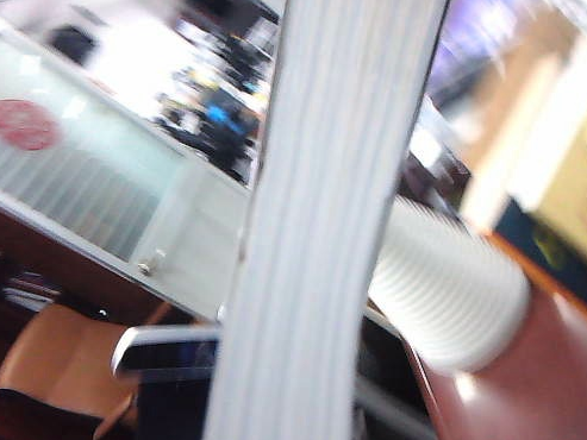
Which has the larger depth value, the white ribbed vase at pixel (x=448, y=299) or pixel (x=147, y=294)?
pixel (x=147, y=294)
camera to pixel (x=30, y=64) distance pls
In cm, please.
263.2 cm
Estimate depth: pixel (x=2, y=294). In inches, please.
106.6 in
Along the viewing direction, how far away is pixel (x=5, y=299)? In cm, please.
270.1 cm
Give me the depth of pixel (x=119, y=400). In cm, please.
248.8 cm
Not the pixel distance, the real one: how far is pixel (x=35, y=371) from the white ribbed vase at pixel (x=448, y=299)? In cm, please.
229.0 cm
